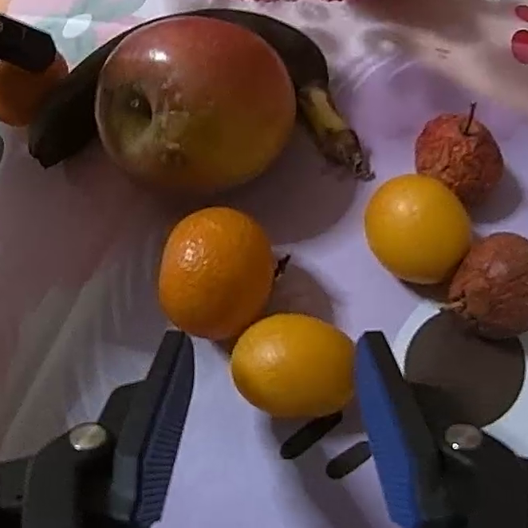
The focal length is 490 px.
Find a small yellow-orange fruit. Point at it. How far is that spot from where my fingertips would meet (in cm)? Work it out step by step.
Where the fingertips would meet: pixel (277, 352), depth ≈ 12.9 cm
Small yellow-orange fruit: pixel (292, 364), depth ≈ 12.5 cm
Ahead = object depth - fingertip depth = 12.5 - 12.9 = -0.4 cm
Right of the fingertips ≈ 0.4 cm
Down from the fingertips ≈ 0.2 cm
Distance = sqrt(ahead^2 + right^2 + down^2) = sqrt((-0.4)^2 + 0.4^2 + 0.2^2) = 0.6 cm
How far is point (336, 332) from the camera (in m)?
0.13
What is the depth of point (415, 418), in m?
0.08
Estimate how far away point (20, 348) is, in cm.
16.9
